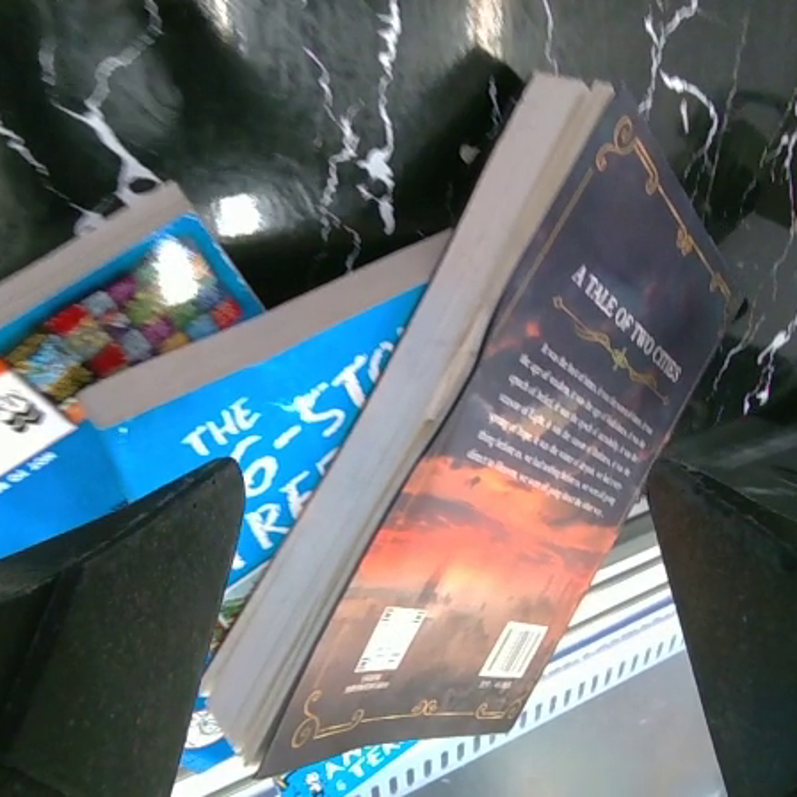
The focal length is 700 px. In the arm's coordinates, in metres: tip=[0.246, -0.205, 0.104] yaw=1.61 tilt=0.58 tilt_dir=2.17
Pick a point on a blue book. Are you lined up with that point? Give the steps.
Blue book: pixel (269, 395)
Spot straight below the gripper: (353, 349)
Offset right in the picture ≈ -0.025 m
Offset up in the picture ≈ -0.004 m
Picture right, in the arm's axes = (cos(yaw), sin(yaw)) = (cos(1.61), sin(1.61)) = (-0.039, 0.999)
Picture up, in the arm's axes = (-sin(yaw), cos(yaw)) = (-0.999, -0.039)
Move = offset right × picture right + offset up × picture up = -0.025 × (-0.039, 0.999) + (-0.004) × (-0.999, -0.039) = (0.005, -0.025) m
New position = tip + move = (0.246, -0.205) + (0.005, -0.025) = (0.251, -0.230) m
Distance to move = √(0.005² + (-0.025)²) = 0.025 m
Lined up (within 0.02 m)? 0.025 ≥ 0.02, so no
